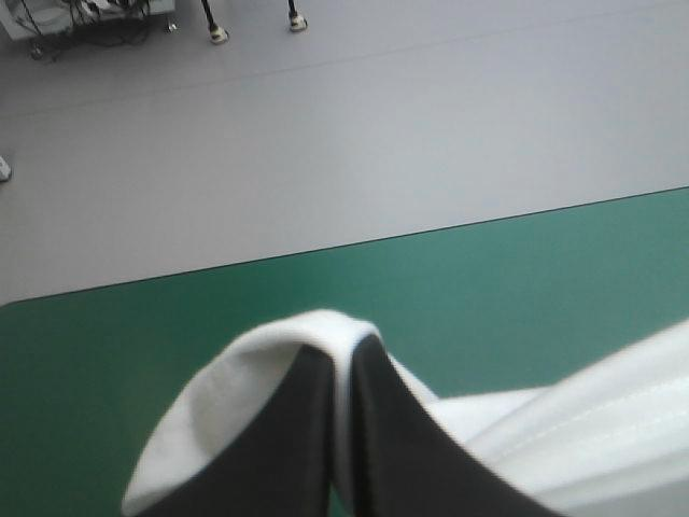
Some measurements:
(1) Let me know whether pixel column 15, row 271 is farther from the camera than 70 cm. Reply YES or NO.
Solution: YES
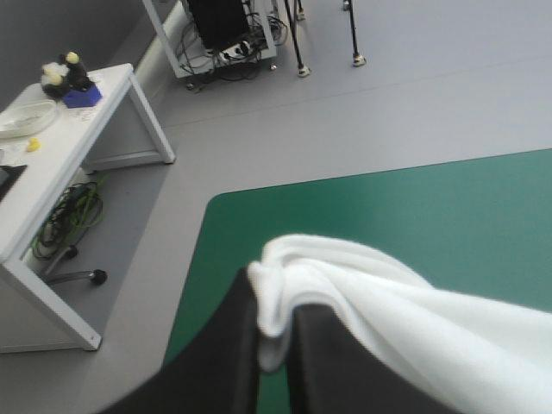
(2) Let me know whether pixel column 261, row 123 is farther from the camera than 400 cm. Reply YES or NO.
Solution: NO
